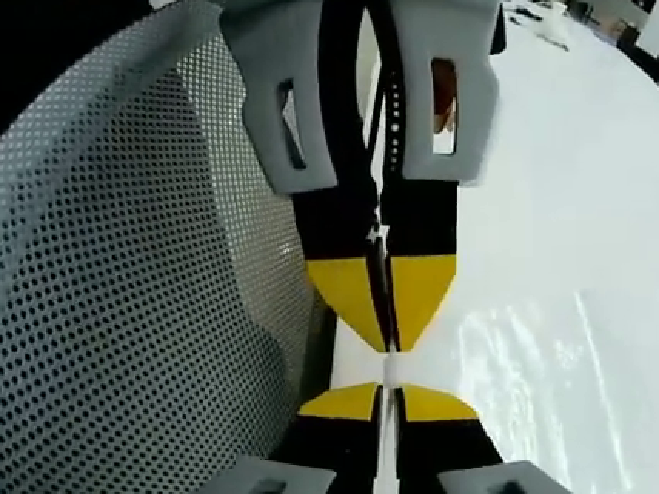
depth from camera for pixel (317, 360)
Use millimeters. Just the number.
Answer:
184
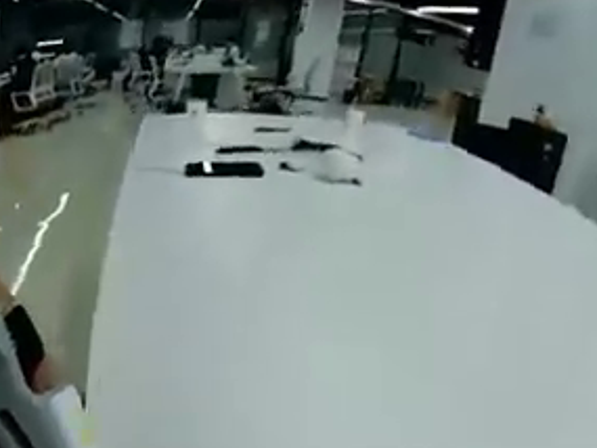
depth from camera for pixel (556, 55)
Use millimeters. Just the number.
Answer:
2243
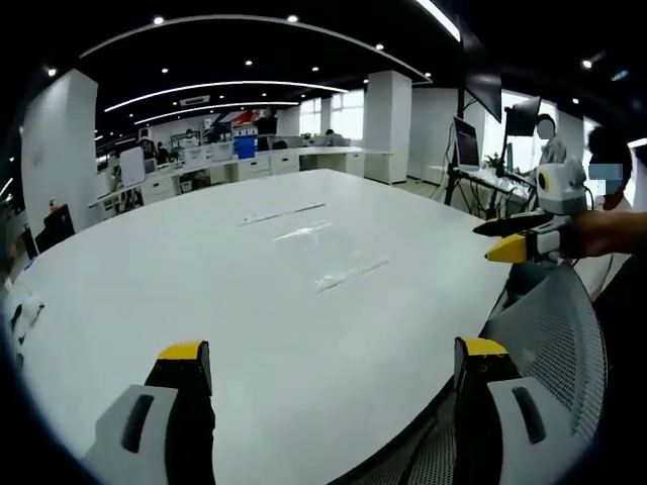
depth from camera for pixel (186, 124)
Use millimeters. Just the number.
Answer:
4340
